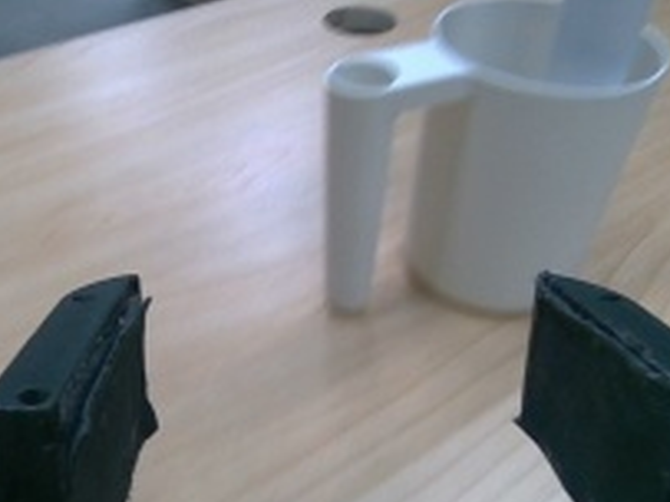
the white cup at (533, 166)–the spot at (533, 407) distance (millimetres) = 147
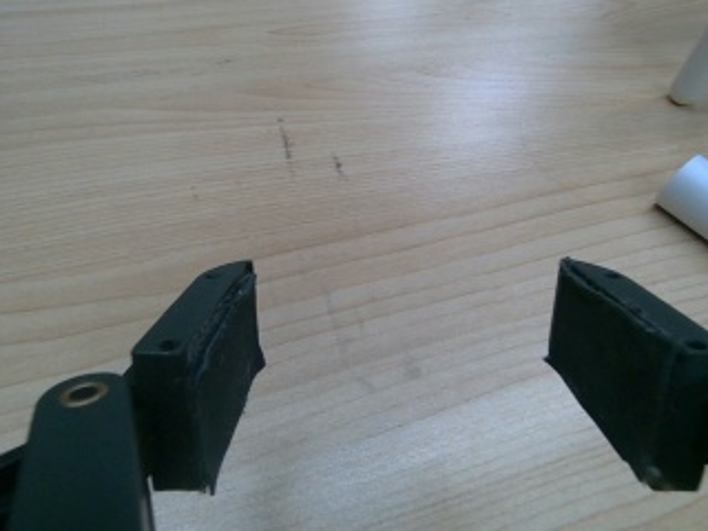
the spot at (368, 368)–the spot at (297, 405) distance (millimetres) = 26
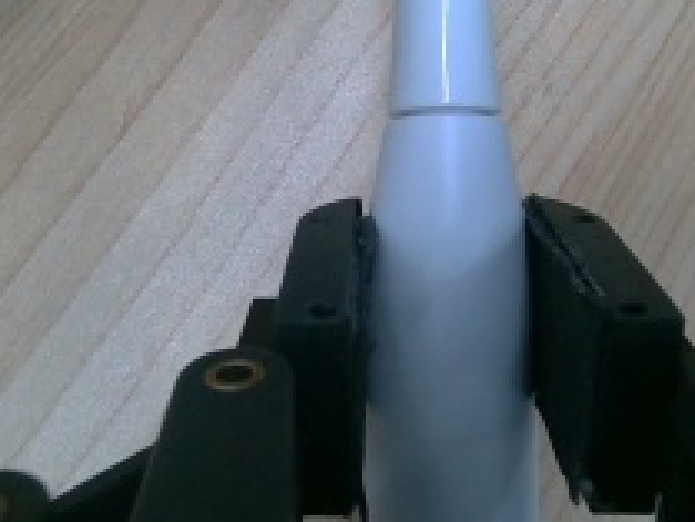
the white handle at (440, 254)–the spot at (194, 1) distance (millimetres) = 74
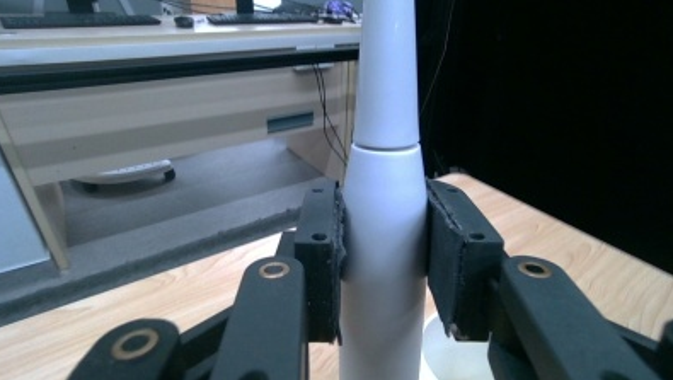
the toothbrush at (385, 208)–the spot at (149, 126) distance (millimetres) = 1335
